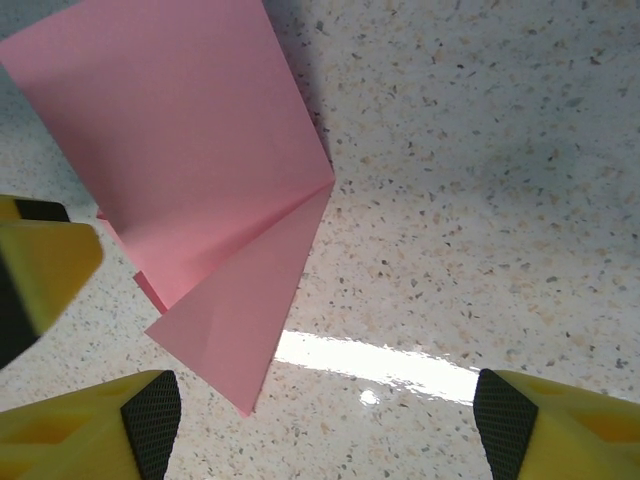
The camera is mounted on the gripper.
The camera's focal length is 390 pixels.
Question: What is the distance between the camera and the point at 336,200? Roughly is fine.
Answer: 167 mm

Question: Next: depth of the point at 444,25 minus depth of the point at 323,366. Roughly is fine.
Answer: -43 mm

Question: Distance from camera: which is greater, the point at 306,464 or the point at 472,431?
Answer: the point at 306,464

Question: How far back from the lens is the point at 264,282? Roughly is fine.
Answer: 172 mm

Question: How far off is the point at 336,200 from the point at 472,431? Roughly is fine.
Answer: 109 mm

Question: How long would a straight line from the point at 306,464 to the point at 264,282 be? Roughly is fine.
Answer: 98 mm

